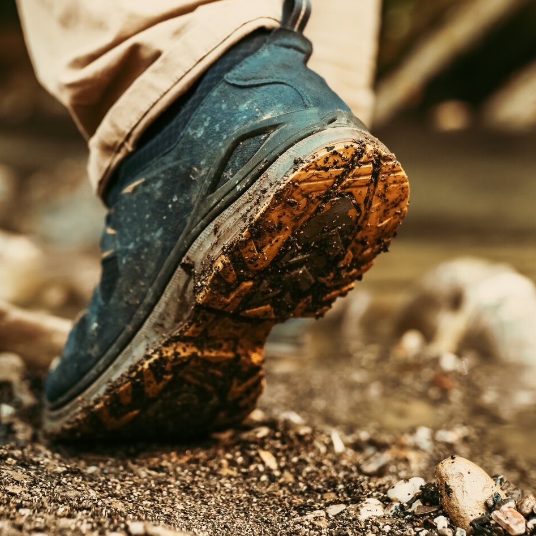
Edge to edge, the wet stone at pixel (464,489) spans 2.9 centimetres.
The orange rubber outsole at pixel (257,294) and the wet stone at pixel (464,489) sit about 15.2 centimetres from each other.
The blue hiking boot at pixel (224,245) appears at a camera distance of 47.9 centimetres.
